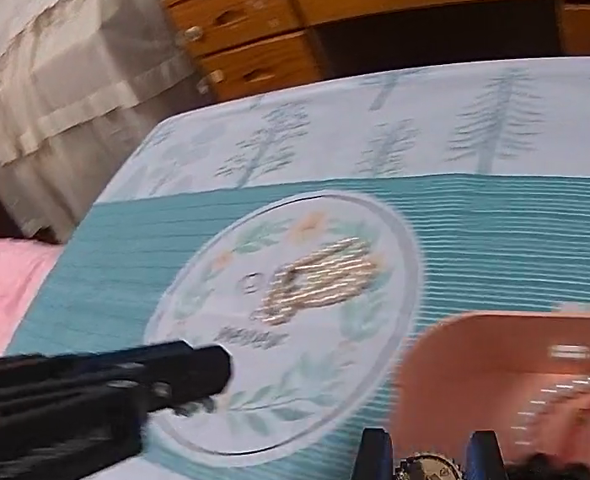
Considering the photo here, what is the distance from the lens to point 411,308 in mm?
271

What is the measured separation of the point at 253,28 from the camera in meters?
1.057

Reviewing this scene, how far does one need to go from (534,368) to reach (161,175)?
43.8cm

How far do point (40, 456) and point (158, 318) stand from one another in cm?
28.5

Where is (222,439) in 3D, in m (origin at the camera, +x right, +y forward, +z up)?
(-0.044, 0.271, -0.107)

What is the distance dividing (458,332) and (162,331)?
23.1cm

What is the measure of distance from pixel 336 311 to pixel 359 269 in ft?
0.100

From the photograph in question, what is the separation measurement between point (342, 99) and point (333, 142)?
7.0cm

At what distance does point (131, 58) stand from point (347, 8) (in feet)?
1.902

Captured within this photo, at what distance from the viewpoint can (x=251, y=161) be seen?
18.32 inches

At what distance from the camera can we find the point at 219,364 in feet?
0.609

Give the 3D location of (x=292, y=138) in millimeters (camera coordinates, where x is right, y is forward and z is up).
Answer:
(-4, 461, 91)

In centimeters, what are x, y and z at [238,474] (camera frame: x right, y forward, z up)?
(-3.4, 25.1, -12.0)

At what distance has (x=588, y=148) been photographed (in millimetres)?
293

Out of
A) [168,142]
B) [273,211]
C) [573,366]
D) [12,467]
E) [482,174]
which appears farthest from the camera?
[168,142]

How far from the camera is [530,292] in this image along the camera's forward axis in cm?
24.2

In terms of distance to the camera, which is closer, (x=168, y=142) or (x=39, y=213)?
(x=168, y=142)

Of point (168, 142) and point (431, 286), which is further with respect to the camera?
point (168, 142)

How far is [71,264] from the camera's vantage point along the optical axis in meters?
0.516

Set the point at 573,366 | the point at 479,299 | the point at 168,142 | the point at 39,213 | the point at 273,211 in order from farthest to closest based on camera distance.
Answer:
the point at 39,213 → the point at 168,142 → the point at 273,211 → the point at 479,299 → the point at 573,366

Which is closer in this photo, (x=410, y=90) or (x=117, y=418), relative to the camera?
(x=117, y=418)

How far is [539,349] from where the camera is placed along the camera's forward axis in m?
0.192

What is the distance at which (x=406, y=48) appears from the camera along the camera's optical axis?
3.050ft
